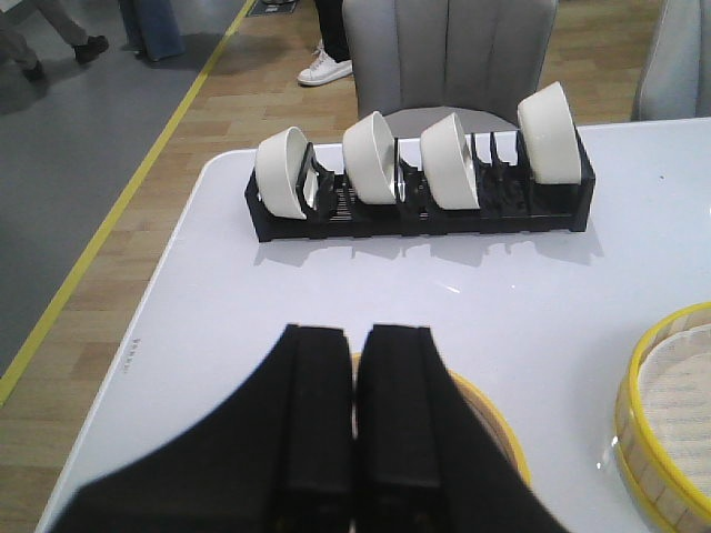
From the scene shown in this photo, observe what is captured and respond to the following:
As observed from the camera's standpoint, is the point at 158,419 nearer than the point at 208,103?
Yes

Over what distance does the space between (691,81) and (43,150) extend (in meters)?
2.616

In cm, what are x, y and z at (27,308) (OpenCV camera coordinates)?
(-108.7, 21.9, 181.3)

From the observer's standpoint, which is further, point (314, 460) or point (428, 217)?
point (428, 217)

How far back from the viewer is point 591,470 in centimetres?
44.6

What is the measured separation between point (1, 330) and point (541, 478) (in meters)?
1.833

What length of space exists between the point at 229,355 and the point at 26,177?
2.284m

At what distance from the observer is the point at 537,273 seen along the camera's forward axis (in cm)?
61.0

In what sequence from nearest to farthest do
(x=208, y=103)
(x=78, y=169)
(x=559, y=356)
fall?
(x=559, y=356)
(x=78, y=169)
(x=208, y=103)

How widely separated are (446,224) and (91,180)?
2080 mm

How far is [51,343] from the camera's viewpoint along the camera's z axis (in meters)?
1.732

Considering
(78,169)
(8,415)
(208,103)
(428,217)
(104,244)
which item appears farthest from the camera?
(208,103)

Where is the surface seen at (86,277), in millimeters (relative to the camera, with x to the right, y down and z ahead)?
(-959, 125, 1946)

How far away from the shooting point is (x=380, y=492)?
73 mm

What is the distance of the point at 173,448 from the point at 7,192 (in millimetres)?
2696

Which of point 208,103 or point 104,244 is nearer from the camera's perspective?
point 104,244

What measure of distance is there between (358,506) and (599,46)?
10.194ft

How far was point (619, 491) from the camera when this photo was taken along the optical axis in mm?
430

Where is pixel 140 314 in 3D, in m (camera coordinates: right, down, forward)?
(-0.249, 0.084, 0.630)

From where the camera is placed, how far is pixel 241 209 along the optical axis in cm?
75.6

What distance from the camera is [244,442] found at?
0.247 feet

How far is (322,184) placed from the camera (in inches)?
28.95

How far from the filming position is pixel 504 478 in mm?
74
